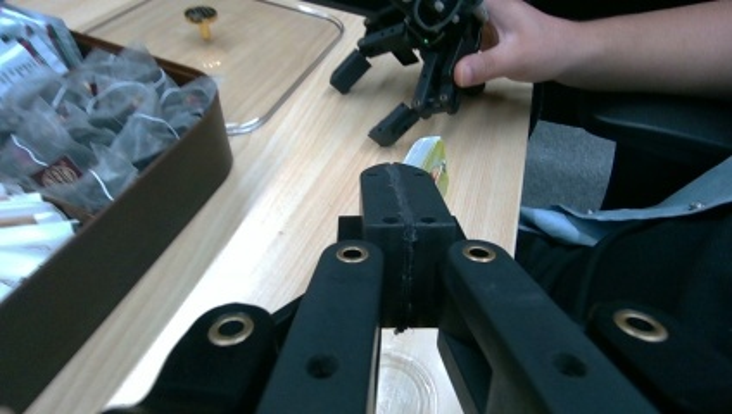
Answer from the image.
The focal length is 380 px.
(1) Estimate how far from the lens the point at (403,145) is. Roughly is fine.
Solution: Maybe 33cm.
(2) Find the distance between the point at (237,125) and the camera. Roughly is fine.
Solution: Looks like 33cm.
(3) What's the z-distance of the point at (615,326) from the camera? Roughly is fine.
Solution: The camera is 6cm from the point at (615,326).
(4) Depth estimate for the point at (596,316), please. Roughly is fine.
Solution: Looks like 6cm.
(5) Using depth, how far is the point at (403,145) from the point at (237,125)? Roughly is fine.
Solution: That's roughly 15cm.
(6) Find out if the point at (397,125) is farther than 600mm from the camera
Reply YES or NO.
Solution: NO
